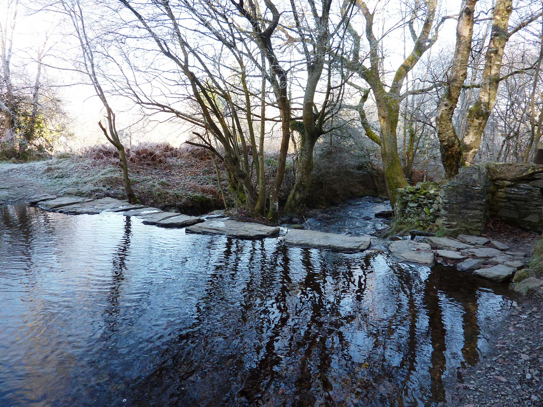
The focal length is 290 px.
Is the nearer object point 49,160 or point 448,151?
point 448,151

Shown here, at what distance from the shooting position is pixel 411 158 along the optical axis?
39.2 feet

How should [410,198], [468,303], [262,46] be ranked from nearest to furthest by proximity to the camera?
[468,303] < [262,46] < [410,198]

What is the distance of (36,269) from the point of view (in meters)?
3.15

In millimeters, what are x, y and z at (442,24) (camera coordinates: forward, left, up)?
(8078, -4736, 4977)

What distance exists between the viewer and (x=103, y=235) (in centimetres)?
454

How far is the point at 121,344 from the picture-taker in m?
2.03

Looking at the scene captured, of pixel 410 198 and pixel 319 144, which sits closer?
pixel 410 198

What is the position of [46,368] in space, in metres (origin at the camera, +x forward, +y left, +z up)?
(1.76, 1.36, -1.00)

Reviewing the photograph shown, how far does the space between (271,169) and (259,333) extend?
838 centimetres

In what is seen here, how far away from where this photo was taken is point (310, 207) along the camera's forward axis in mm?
10734

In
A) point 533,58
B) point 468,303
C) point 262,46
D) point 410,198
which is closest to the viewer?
point 468,303

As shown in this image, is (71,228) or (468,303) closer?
(468,303)

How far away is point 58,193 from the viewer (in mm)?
7930

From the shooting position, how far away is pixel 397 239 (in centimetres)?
517

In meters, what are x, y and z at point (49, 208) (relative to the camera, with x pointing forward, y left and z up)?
(6.50, 4.95, -0.12)

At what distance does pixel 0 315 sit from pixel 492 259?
5.15 m

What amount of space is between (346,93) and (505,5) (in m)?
3.94

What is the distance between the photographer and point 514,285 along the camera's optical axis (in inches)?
122

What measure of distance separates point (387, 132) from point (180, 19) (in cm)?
590

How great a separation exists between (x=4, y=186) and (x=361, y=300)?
9846 mm

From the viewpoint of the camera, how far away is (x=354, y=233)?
7.29 meters

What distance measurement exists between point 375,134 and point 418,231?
532 centimetres
